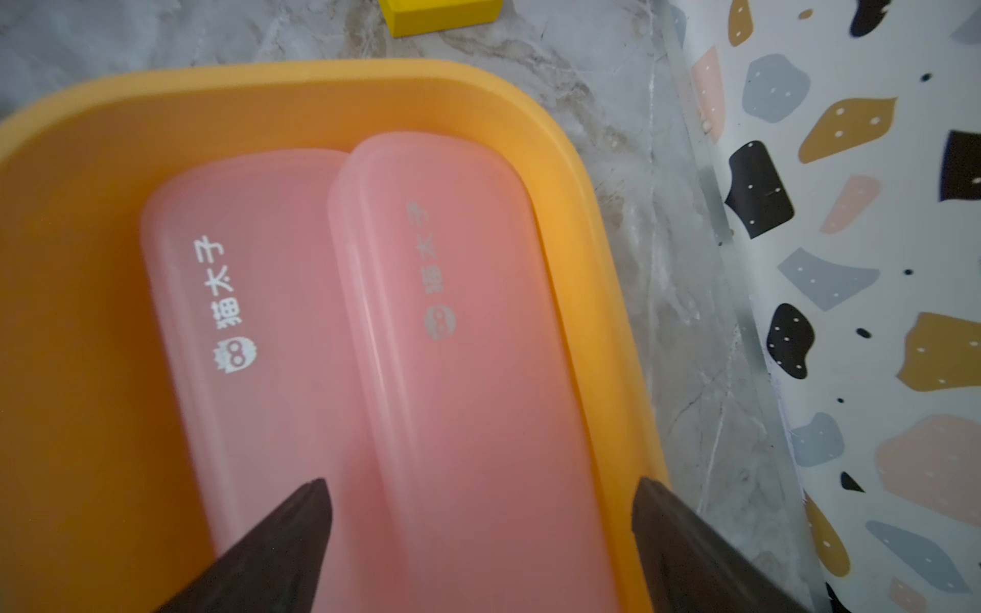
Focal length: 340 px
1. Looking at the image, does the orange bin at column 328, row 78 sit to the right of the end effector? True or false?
False
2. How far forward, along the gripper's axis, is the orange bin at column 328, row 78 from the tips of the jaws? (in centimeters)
4.7 cm
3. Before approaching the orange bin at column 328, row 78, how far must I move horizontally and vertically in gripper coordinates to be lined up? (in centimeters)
Left: 4.3 cm, then up: 9.7 cm
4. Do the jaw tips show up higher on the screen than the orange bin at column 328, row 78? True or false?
False
